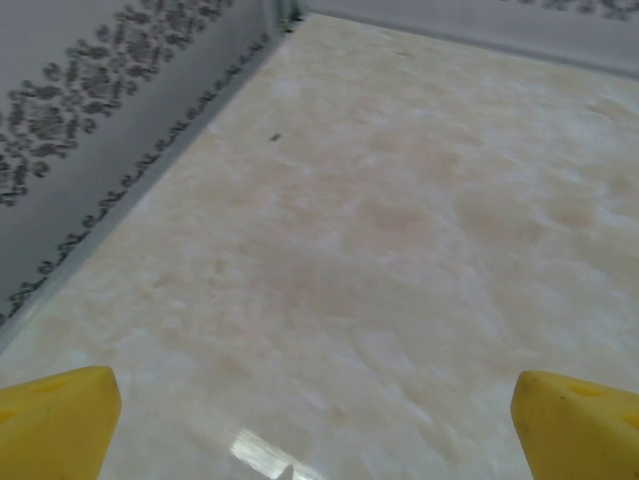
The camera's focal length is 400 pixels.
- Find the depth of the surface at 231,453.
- 24.6 cm
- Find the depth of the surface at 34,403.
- 7.1 cm
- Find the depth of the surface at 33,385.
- 8.0 cm
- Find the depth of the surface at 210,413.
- 26.0 cm
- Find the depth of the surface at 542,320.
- 28.1 cm
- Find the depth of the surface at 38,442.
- 6.8 cm
